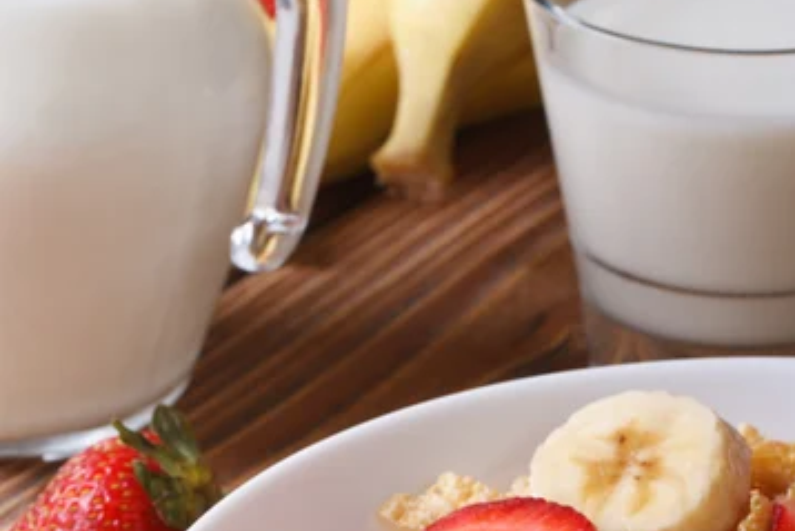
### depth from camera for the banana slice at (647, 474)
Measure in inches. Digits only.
17.2

